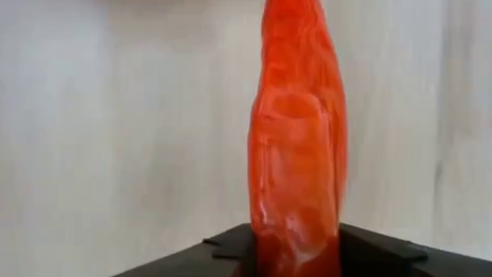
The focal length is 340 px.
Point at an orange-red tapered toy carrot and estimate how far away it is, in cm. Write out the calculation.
Location: (298, 122)
Edge pixels: (249, 183), (344, 181)
Size in pixels = sqrt((344 - 249)^2 + (183 - 181)^2) = 95 px
Physical size: about 2.6 cm
Distance = focal length * physical size / size in pixels = 340 * 2.6 / 95 = 9.3 cm
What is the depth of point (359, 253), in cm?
7.9
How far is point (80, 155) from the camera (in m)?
0.140
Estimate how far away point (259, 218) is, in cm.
8.9
